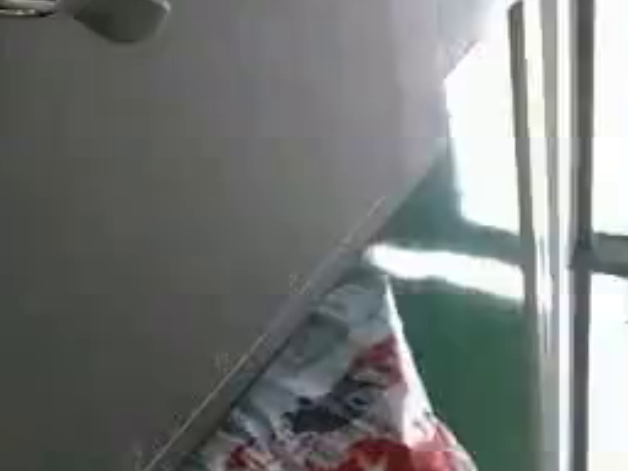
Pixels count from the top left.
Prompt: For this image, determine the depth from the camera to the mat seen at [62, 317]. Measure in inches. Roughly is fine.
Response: I'd estimate 9 in.

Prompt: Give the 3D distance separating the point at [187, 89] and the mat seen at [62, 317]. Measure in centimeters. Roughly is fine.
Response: Straight line: 7 cm.

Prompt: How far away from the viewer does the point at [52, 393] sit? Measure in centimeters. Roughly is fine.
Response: It's 22 cm away.

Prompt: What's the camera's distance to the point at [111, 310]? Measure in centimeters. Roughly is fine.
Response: Maybe 24 cm.

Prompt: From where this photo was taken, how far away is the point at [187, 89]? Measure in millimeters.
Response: 263 mm or so.

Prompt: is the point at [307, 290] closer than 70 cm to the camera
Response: Yep.

